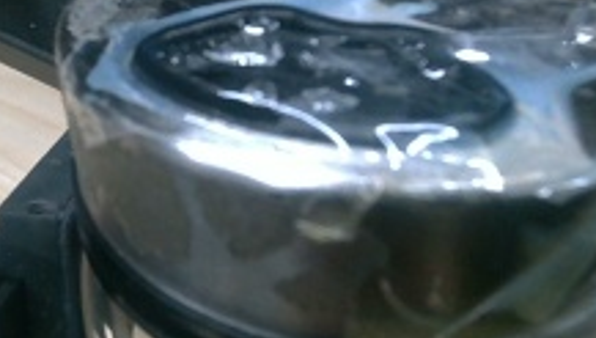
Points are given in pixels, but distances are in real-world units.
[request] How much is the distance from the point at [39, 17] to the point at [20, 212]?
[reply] 23.5 cm.
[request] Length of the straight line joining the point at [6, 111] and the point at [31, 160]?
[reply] 3.3 cm.
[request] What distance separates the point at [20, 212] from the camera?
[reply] 7.2 cm.
